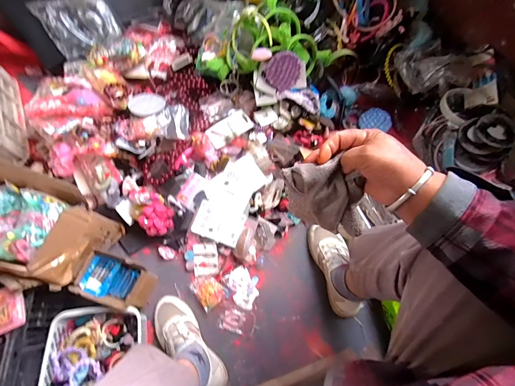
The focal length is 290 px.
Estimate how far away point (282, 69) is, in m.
0.78
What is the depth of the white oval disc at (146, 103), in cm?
78.1
